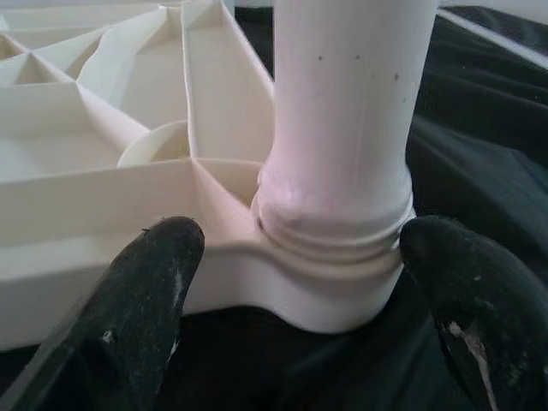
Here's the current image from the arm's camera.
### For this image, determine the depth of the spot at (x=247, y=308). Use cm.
11.9 cm

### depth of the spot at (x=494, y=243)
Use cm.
7.3 cm

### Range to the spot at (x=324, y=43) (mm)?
72 mm

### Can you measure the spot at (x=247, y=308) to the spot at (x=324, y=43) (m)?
0.086 m

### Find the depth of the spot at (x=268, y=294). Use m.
0.112 m

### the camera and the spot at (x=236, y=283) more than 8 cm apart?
yes

